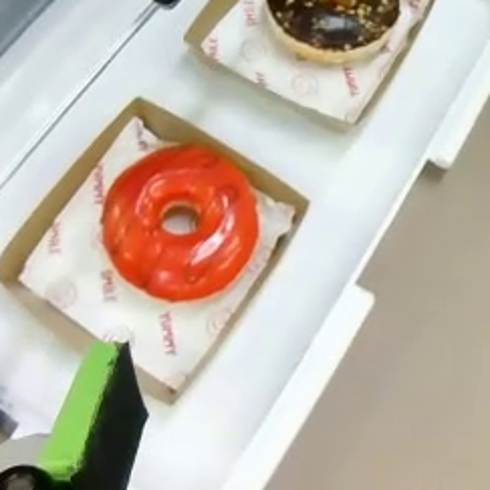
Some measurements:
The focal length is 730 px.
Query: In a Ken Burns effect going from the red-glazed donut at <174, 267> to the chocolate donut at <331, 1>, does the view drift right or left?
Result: right
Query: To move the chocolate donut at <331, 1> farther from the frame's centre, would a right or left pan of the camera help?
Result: left
